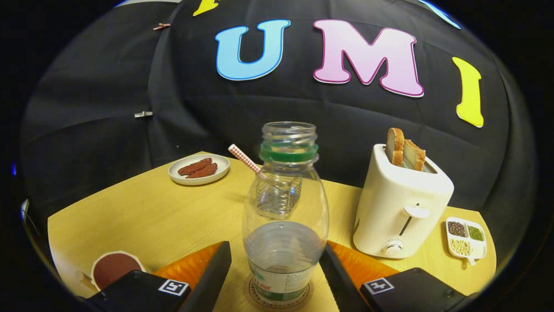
farther one between point (358, 222) and point (215, 209):
Point (215, 209)
foreground pick, point (275, 167) vs point (425, 173):
Point (275, 167)
coaster (x, y):
(280, 307)
